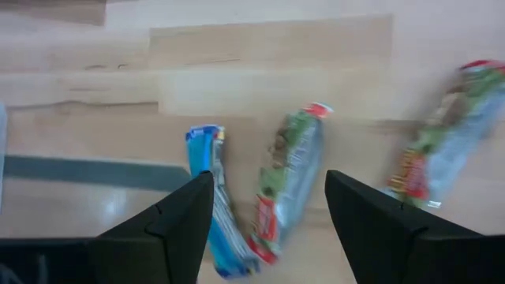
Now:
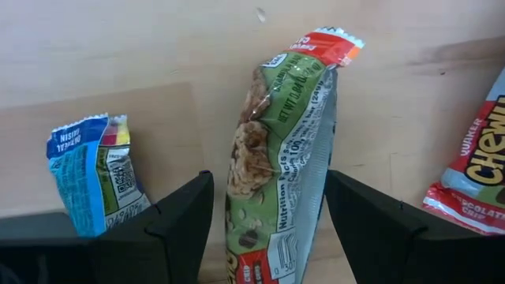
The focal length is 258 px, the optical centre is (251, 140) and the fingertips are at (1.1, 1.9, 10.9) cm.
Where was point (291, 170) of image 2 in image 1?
[294, 164]
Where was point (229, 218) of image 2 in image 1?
[261, 179]
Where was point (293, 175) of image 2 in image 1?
[294, 166]
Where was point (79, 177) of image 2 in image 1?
[200, 149]
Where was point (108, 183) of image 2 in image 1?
[212, 154]
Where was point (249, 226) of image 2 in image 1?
[269, 184]
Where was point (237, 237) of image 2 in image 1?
[261, 188]
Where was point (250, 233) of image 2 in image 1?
[268, 189]
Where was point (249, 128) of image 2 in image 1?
[278, 139]
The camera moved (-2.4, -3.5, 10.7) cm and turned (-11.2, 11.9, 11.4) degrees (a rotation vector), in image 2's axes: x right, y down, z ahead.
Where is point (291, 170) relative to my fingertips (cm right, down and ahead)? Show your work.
Match in image 1: (294, 164)
Lens distortion: small
Corrected for the turn = (294, 164) rotated by (11.2, -11.9, -11.4) degrees = (239, 110)
Disparity in y = 110 - 170 = -60 px
Pixels from centre = 110 - 140 = -30 px
Depth = (focal length * move down - pixels from centre * move ahead) / disparity = (258 * (-3.5) - (-30) * 10.7) / (-60) = (-903 - (-321)) / (-60) = -582 / (-60) = 9.7 cm
Right of the camera = (x - centre x) * depth / focal length = (291 - 251) * 9.7 / 258 = 1.5 cm
Down from the camera = (y - centre y) * depth / focal length = (170 - 140) * 9.7 / 258 = 1.1 cm
From the fingertips = (right, down, depth) - fingertips = (1.5, 1.1, 9.7) - (1.1, 1.9, 10.9) = (0.4, -0.8, -1.2) cm
Would closing now pinch that exact spot? maybe
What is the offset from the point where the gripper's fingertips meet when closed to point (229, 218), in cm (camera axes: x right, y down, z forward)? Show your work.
Match in image 1: (261, 179)
Lens distortion: small
Corrected for the turn = (261, 179) rotated by (11.2, -11.9, -11.4) degrees = (210, 131)
Disparity in y = 131 - 218 = -87 px
Pixels from centre = 131 - 140 = -9 px
Depth = (focal length * move down - pixels from centre * move ahead) / disparity = (258 * (-3.5) - (-9) * 10.7) / (-87) = (-903 - (-96.3)) / (-87) = -806.7 / (-87) = 9.3 cm
Right of the camera = (x - centre x) * depth / focal length = (229 - 251) * 9.3 / 258 = -0.8 cm
Down from the camera = (y - centre y) * depth / focal length = (218 - 140) * 9.3 / 258 = 2.8 cm
From the fingertips = (right, down, depth) - fingertips = (-0.8, 2.8, 9.3) - (1.1, 1.9, 10.9) = (-1.9, 0.9, -1.6) cm
Would closing now pinch that exact spot? yes
